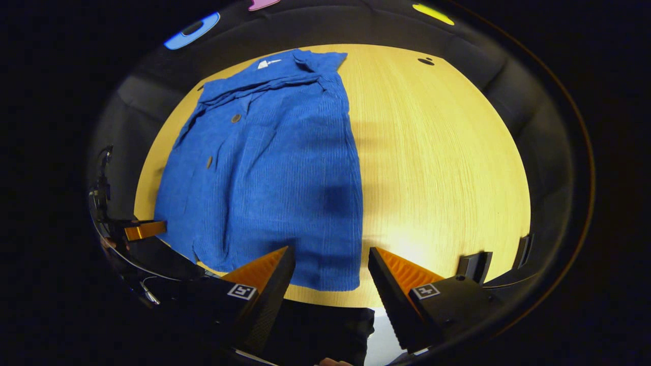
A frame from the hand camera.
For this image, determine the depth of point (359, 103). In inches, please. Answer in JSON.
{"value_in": 9.0}
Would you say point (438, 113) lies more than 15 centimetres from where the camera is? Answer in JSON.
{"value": true}
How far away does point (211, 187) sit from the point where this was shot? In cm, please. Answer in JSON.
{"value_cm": 17.5}
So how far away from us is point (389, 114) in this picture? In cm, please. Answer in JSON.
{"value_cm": 21.3}
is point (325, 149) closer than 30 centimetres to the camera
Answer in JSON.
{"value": true}
